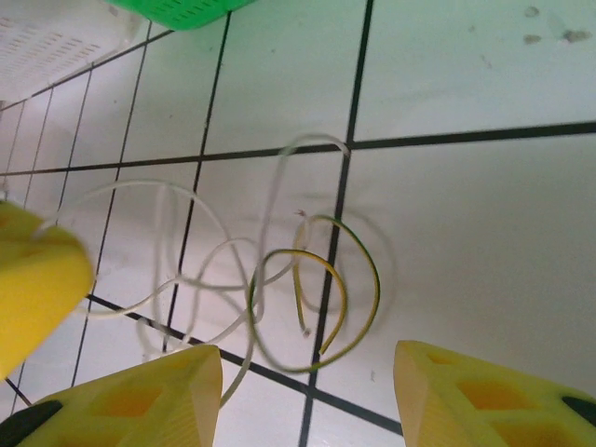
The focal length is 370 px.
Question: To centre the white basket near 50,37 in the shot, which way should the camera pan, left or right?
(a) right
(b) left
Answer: b

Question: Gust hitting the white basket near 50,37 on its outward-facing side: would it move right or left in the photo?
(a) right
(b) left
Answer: a

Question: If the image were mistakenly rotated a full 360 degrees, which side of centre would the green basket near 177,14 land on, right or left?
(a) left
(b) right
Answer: a

